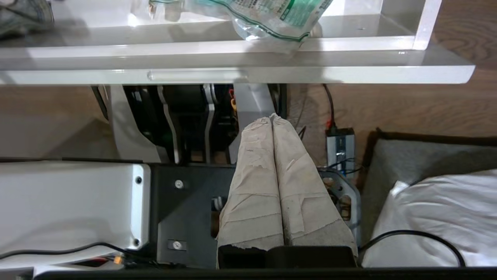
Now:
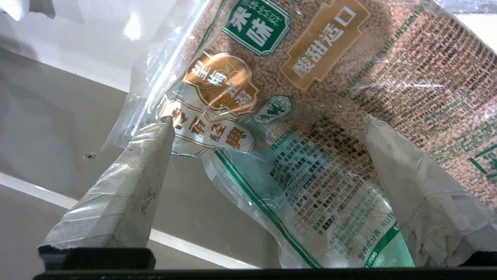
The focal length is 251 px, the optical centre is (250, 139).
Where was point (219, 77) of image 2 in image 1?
out of view
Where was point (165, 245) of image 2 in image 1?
[176, 54]
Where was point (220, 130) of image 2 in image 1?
out of view
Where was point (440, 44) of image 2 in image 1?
out of view
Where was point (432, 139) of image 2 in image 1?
out of view
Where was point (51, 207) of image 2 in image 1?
[114, 56]
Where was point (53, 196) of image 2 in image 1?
[114, 50]
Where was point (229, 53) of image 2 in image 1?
out of view
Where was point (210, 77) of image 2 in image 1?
out of view
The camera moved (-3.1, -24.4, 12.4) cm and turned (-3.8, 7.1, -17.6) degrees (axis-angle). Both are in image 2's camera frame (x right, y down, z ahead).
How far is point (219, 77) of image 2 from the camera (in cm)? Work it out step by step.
Match in image 1: out of view, so can't triangulate
Estimated depth ~ 16.3 cm
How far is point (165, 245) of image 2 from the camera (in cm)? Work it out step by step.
Match in image 1: (176, 54)
Lens distortion: small
Corrected for the turn = (176, 54) rotated by (3.8, -7.1, 17.6) degrees = (173, 7)
Shift in y = 7 - 245 = -238 px
Pixels from centre = 7 - 139 = -132 px
Depth = (focal length * move down - pixels from centre * move ahead) / shift = (251 * (-24.4) - (-132) * 12.4) / (-238) = (-6124.4 - (-1636.8)) / (-238) = -4487.6 / (-238) = 18.9 cm
